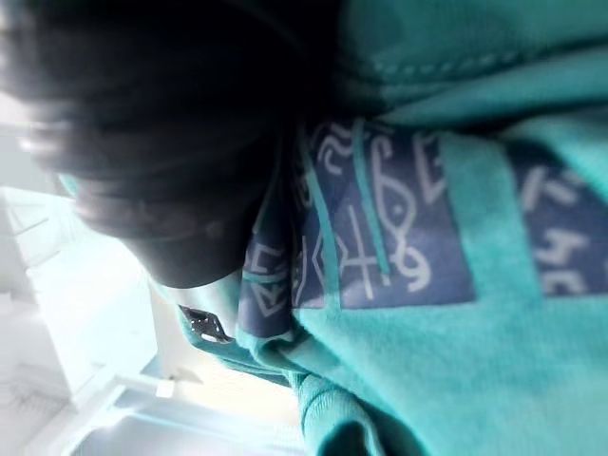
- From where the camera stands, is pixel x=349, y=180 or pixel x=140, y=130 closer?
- pixel x=349, y=180
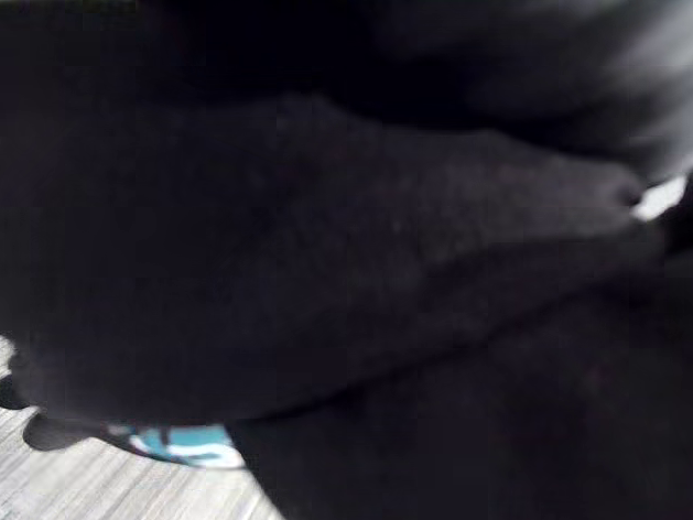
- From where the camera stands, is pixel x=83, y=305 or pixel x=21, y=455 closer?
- pixel x=83, y=305
